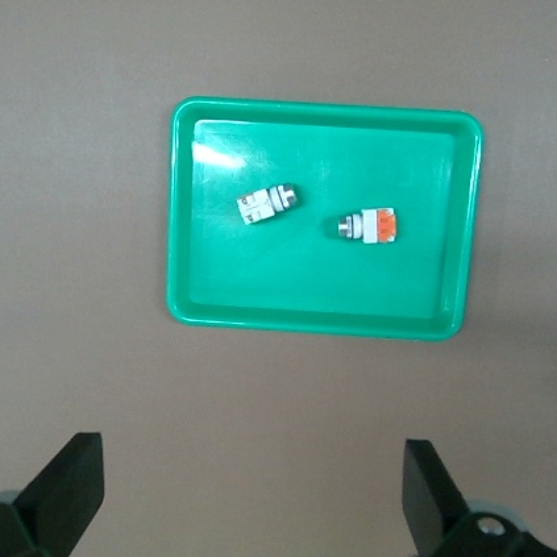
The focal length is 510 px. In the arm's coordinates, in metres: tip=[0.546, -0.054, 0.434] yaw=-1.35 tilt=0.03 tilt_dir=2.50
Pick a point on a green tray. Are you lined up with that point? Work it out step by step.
Green tray: at (283, 273)
Going straight down, the gripper lands at: (286, 287)
Offset right in the picture ~ -0.003 m
Offset up in the picture ~ 0.017 m
Picture right, in the arm's axes = (cos(yaw), sin(yaw)) = (cos(-1.35), sin(-1.35)) = (0.219, -0.976)
Picture up, in the arm's axes = (-sin(yaw), cos(yaw)) = (0.976, 0.219)
Move = offset right * picture right + offset up * picture up = -0.003 * (0.219, -0.976) + 0.017 * (0.976, 0.219) = (0.016, 0.007) m
New position = tip + move = (0.546, -0.054) + (0.016, 0.007) = (0.562, -0.047) m
Length of the move = sqrt(0.016**2 + 0.007**2) = 0.017 m
Lined up (within 0.02 m)? 0.017 < 0.02, so yes
